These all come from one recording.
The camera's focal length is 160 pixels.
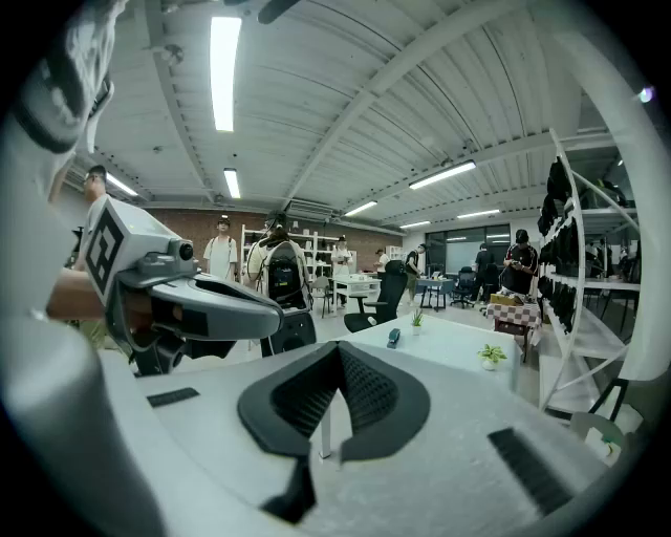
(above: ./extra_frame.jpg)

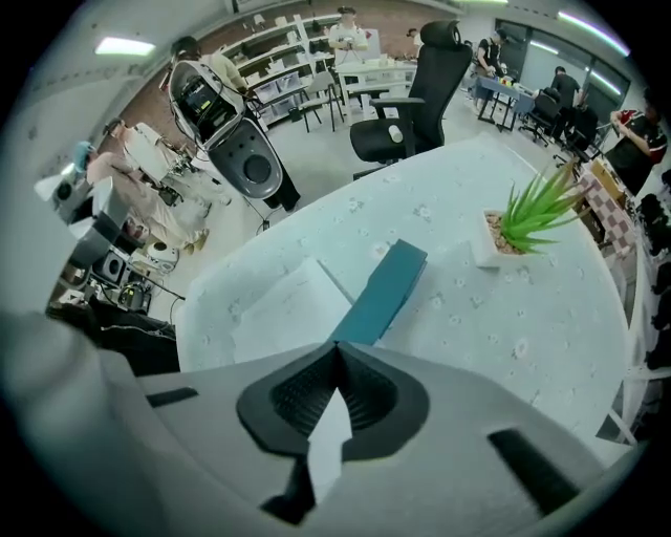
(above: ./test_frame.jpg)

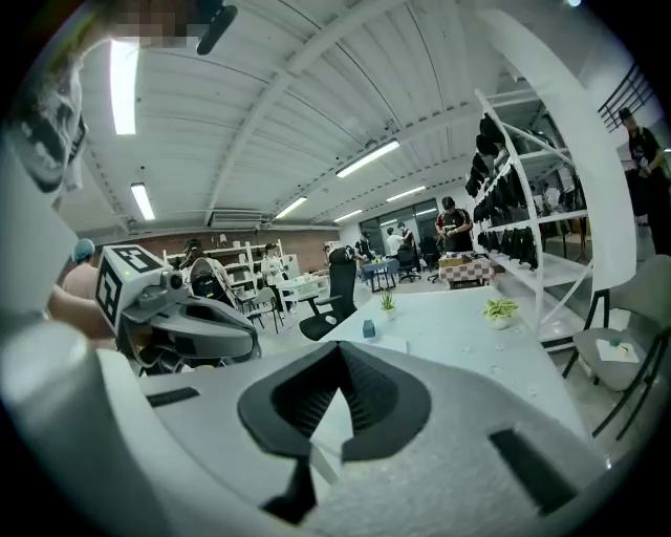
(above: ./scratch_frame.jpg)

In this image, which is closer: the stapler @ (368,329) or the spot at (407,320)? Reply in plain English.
That's the stapler @ (368,329).

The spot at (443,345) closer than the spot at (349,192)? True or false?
True.

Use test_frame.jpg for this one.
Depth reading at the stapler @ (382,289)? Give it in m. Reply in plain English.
It's about 0.12 metres away.

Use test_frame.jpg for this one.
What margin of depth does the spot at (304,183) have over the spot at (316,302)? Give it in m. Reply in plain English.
Just about 1.29 metres.

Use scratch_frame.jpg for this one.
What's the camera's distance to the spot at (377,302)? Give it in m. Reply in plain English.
About 0.81 metres from the camera.

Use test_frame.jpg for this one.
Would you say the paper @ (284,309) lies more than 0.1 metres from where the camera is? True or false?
True.

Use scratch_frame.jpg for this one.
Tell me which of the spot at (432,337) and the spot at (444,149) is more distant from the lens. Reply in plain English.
The spot at (444,149), it's more distant.

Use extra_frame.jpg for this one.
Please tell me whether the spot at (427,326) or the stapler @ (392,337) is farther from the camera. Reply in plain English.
the spot at (427,326)

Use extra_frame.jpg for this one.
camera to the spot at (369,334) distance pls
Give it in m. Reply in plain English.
That's 0.72 metres.

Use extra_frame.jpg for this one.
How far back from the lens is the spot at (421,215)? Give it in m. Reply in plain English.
Roughly 4.67 metres.

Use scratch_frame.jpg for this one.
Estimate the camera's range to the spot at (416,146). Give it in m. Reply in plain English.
I'd say 2.54 metres.

